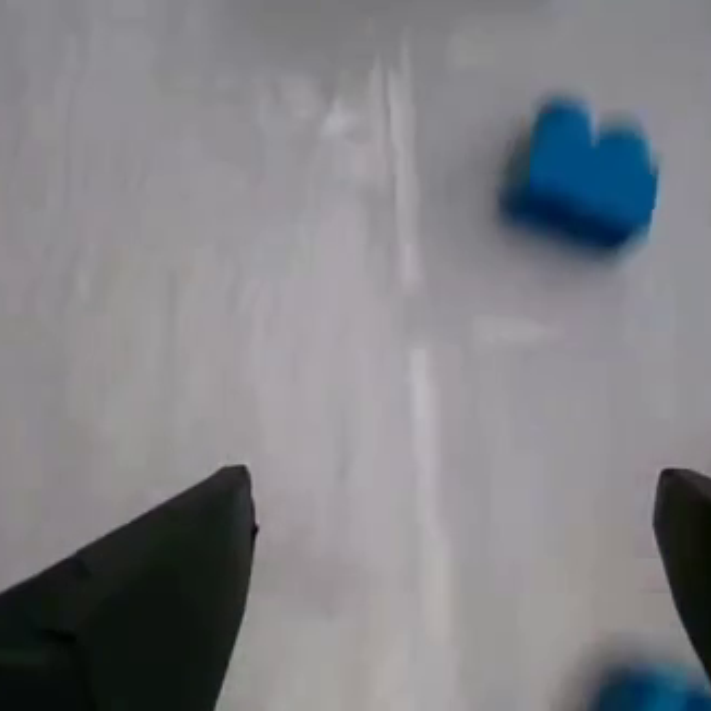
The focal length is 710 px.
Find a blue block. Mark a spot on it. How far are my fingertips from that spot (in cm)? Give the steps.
Where the fingertips would meet: pixel (458, 513), depth ≈ 10.9 cm
Blue block: pixel (581, 175), depth ≈ 31.8 cm
Forward = object depth - fingertip depth = 31.8 - 10.9 = 20.9 cm
Right of the fingertips ≈ 7.6 cm
Down from the fingertips ≈ -11.7 cm
Total distance = √(forward² + right² + down²) = √(20.9² + 7.6² + (-11.7)²) = 25.1 cm
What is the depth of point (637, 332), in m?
0.350
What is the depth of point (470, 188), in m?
0.341
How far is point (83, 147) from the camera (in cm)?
29.7
